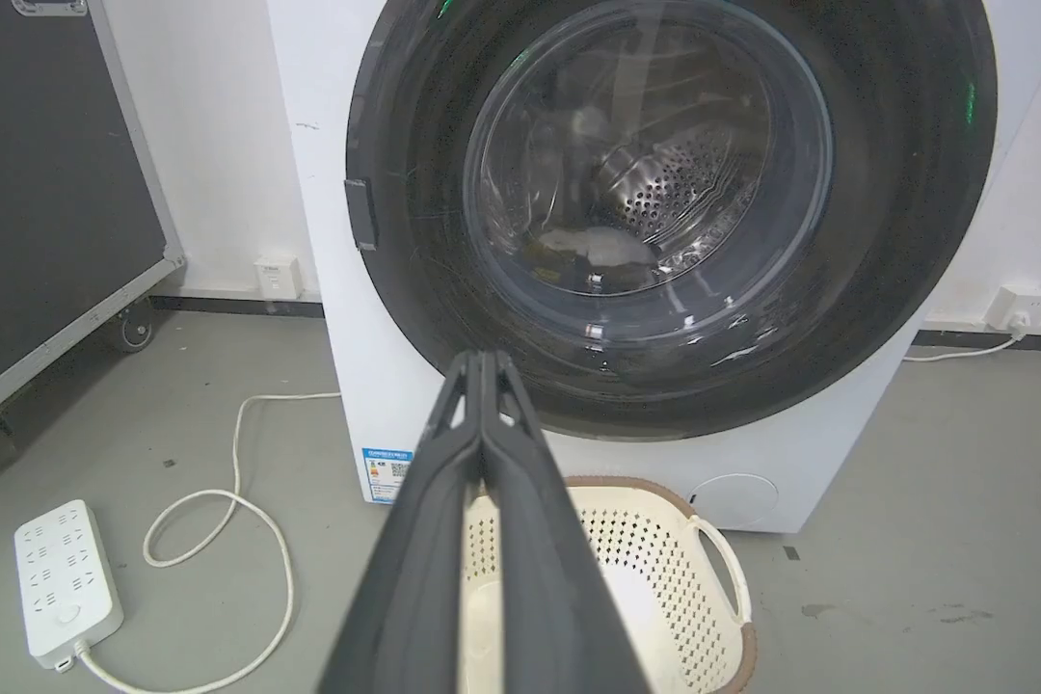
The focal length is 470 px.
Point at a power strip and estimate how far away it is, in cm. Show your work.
Location: (69, 600)
Edges: (21, 600), (110, 573)
Size in the image = √((110 − 21)² + (600 − 573)²) = 93 px
Actual size ≈ 11.0 cm
Distance from the camera = focal length × actual size ÷ size in the image = 470 × 11.0 ÷ 93 = 55.6 cm
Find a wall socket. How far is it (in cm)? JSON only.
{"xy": [1003, 311], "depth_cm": 97.4}
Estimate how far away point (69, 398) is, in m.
0.95
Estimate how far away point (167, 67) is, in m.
0.92
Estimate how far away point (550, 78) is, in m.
0.39
